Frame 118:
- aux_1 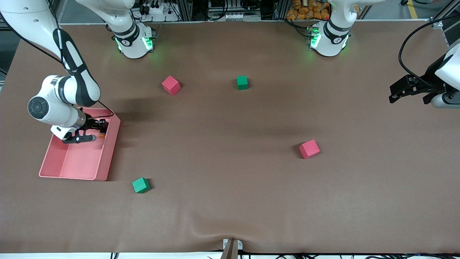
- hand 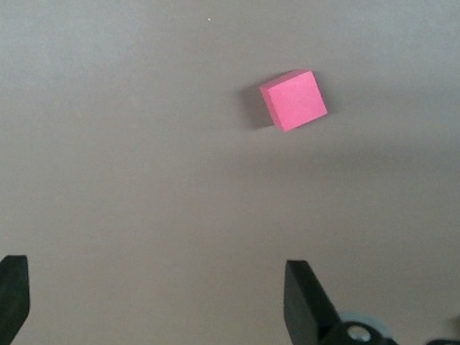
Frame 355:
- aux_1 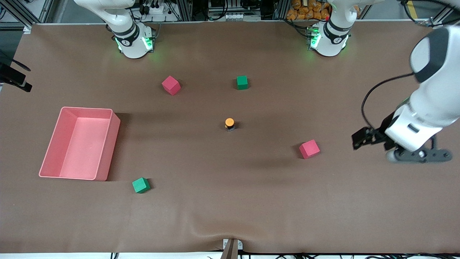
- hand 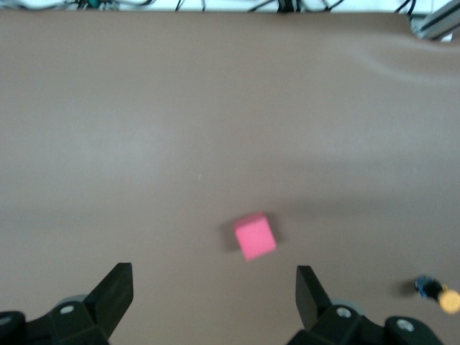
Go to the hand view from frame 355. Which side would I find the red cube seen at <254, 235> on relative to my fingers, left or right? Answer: Relative to the gripper, the red cube seen at <254, 235> is on the right.
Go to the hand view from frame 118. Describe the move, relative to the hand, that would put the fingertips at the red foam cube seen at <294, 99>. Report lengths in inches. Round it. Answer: The fingertips will meet the red foam cube seen at <294, 99> after a gripper-frame move of 6 inches to the right, 2 inches up and 15 inches forward.
